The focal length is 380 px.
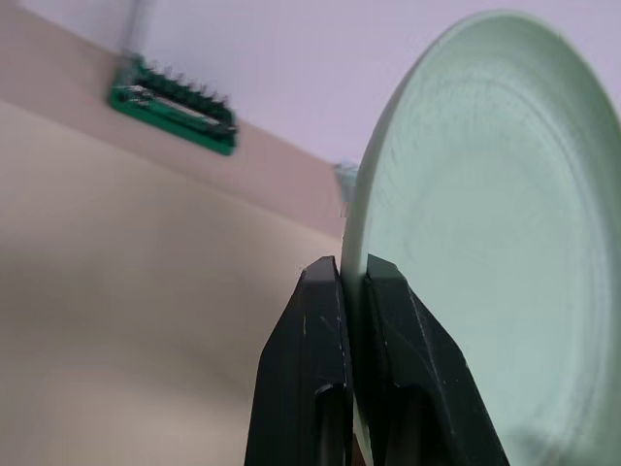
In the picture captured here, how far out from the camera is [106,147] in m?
0.361

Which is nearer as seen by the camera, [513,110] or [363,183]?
[363,183]

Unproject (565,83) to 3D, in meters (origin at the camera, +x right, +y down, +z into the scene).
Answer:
(0.111, -0.067, 0.167)

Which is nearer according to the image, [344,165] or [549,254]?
[549,254]

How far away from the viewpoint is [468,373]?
0.208ft

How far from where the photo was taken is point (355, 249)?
8.3 cm

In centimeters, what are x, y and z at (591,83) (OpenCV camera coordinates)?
(12.5, -6.8, 17.0)

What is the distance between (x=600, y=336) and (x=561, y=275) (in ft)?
0.127

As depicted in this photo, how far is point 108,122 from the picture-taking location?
0.390m

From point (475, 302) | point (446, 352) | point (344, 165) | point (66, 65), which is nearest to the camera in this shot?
point (446, 352)

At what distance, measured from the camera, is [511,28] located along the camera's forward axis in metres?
0.140

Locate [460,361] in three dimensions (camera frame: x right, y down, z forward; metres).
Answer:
(0.025, 0.021, 0.065)

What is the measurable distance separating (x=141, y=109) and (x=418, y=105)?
1.251 ft

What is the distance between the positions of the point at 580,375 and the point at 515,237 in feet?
0.252

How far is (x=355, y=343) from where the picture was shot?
0.252ft

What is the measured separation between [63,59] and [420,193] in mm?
462

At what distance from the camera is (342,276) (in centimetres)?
8.3

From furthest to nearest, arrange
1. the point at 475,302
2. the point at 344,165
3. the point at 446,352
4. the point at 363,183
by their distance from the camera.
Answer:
the point at 344,165, the point at 475,302, the point at 363,183, the point at 446,352

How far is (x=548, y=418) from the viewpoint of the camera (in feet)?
0.534

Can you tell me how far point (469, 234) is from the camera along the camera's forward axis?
143 mm

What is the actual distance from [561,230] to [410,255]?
10.3 cm

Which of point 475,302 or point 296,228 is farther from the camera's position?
point 296,228

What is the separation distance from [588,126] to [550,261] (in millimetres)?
66
